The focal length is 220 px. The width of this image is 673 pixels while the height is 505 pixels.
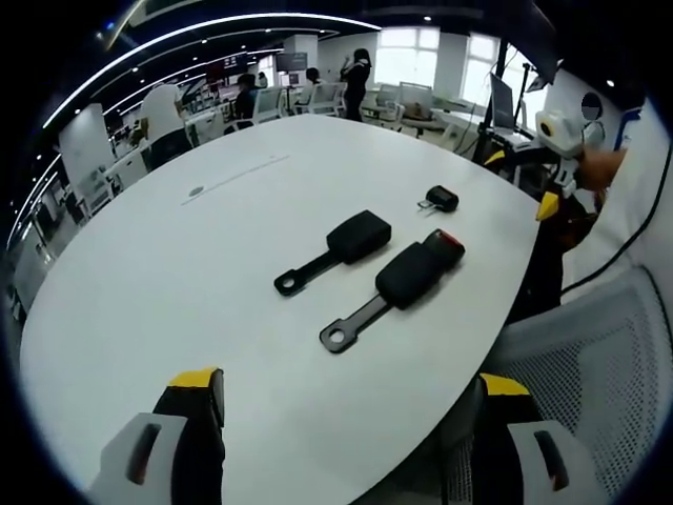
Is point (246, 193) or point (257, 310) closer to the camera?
point (257, 310)

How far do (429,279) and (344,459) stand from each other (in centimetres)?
19.3

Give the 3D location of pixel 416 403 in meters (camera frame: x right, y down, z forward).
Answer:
(0.063, 0.117, 0.161)

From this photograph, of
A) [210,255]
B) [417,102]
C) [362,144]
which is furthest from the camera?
[417,102]

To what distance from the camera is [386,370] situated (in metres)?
0.181

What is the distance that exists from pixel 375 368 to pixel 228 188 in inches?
15.31

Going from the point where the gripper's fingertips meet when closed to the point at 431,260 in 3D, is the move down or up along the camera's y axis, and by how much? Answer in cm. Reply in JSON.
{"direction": "up", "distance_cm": 6.8}

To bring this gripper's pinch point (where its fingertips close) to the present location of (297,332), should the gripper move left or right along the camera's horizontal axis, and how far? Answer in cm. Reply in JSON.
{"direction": "left", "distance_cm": 4.8}

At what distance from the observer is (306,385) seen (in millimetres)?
168

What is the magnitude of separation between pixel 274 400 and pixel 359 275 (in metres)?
0.158

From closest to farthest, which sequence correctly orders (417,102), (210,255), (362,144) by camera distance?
(210,255) → (362,144) → (417,102)

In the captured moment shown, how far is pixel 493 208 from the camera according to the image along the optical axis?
0.373 m

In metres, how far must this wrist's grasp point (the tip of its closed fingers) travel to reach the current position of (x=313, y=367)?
0.076

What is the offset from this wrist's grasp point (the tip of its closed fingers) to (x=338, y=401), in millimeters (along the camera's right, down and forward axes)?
(-9, 51, 45)

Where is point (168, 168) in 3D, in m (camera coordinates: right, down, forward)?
(-0.542, -0.307, 0.474)

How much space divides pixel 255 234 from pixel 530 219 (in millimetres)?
560

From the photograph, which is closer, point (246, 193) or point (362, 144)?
point (246, 193)

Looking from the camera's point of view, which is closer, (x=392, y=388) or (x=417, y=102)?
(x=392, y=388)

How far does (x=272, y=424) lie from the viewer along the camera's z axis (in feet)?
0.464

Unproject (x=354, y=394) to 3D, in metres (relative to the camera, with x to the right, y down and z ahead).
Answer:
(0.009, 0.105, 0.166)

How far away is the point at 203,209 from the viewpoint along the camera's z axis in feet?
1.044

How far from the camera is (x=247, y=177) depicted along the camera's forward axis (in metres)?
0.393

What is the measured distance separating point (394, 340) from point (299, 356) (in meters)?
0.090

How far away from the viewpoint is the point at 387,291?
221mm

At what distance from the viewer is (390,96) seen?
92.10 inches

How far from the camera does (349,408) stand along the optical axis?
0.157 metres

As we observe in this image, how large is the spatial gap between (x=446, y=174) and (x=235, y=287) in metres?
0.491
